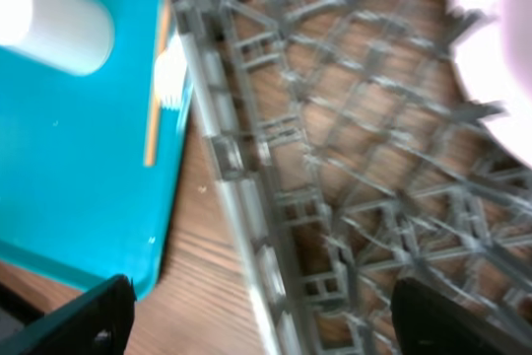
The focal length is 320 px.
how much sideways and how much vertical for the gripper to target the wooden stick located at (154,107)
(in inches) Just the number. Positive means right and up. Answer: -4.3, +0.0
How far must the arm move sideways so the gripper is aligned with the teal tray located at (49,126)? (in inches) Just the number. Count right as positive. Answer: -9.5
Would the hand remain short of the wooden stick located at (154,107) following a 16 inches forward move along its axis? Answer: No
